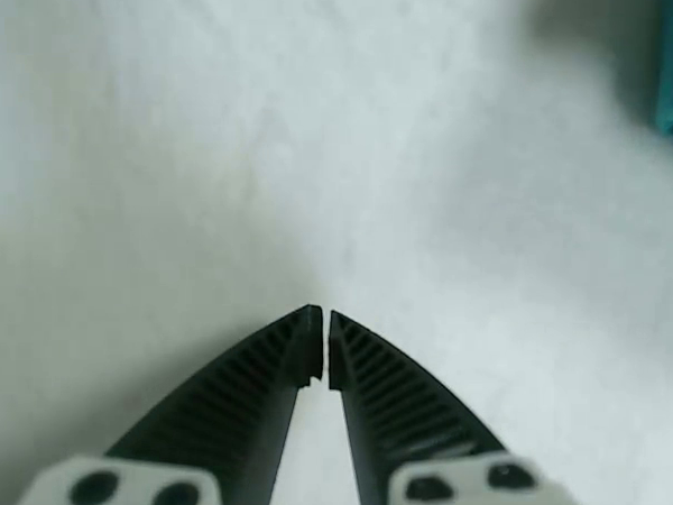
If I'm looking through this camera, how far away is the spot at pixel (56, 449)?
Approximately 12.6 cm.
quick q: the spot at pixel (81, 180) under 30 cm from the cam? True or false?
true
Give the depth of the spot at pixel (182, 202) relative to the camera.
13.5 cm.
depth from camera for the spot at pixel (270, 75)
I'd estimate 14.0 cm.
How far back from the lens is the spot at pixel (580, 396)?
It's roughly 14.1 cm from the lens.
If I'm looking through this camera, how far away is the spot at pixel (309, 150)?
Close to 13.9 cm.
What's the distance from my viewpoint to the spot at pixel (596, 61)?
Somewhere near 15.0 cm.
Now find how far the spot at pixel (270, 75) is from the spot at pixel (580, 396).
I get 12.4 cm.
